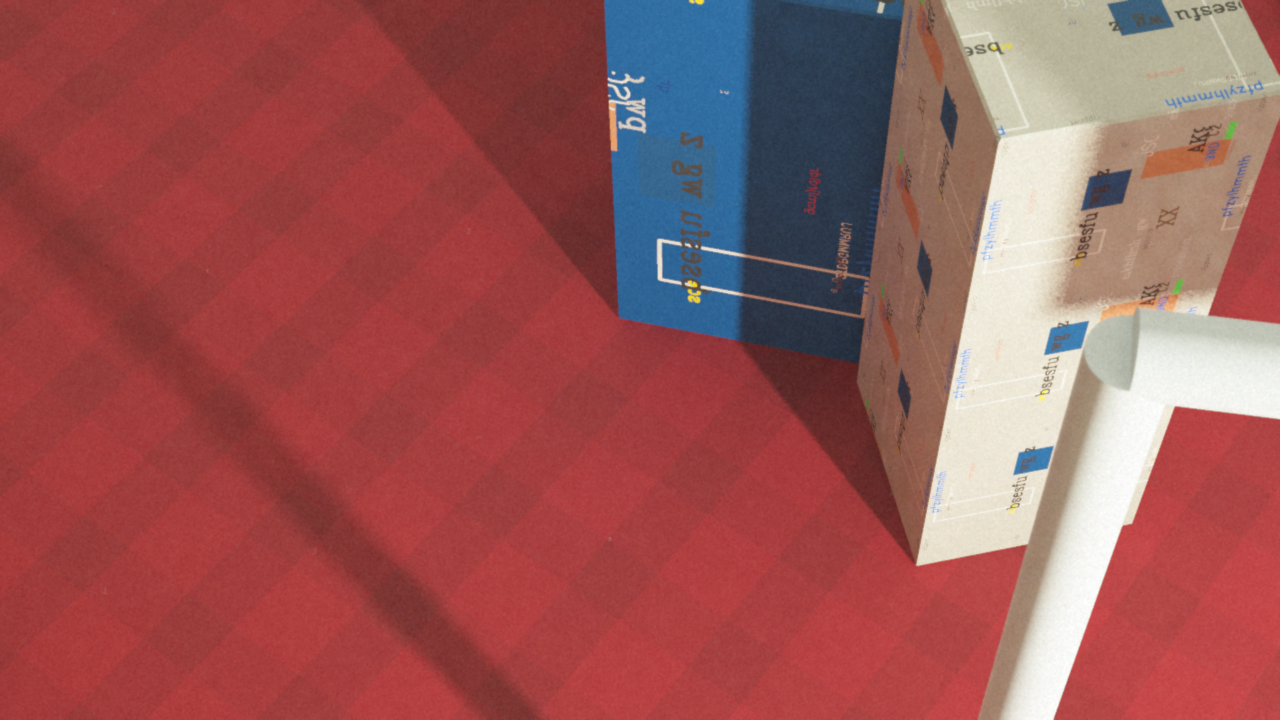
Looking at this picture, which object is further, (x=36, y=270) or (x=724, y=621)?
(x=36, y=270)

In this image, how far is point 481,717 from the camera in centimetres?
61.1

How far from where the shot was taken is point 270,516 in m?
0.651

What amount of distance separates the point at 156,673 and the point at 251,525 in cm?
5.6

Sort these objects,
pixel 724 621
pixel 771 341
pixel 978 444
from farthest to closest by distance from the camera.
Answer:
pixel 771 341, pixel 724 621, pixel 978 444

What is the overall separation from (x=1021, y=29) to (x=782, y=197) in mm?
141

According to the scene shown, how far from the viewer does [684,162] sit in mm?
615

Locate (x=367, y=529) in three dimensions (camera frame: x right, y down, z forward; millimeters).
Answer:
(-86, 53, 648)

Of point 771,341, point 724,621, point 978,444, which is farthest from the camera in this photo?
point 771,341

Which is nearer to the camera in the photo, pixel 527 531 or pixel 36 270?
pixel 527 531

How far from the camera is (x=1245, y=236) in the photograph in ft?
2.317

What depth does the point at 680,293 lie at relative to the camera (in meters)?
0.670

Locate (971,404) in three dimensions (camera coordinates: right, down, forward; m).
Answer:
(0.091, 0.012, 0.562)

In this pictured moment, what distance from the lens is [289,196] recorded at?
72.4cm

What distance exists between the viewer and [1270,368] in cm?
24.0

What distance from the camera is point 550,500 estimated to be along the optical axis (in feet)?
2.140

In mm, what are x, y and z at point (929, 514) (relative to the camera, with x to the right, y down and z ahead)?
(86, 46, 610)

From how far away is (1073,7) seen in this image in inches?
19.35

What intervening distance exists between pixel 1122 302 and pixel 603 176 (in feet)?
0.790

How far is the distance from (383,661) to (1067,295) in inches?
9.29

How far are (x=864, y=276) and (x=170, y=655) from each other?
0.796 feet

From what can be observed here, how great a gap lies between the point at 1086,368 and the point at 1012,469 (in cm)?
35.6

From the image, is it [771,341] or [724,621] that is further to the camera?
[771,341]
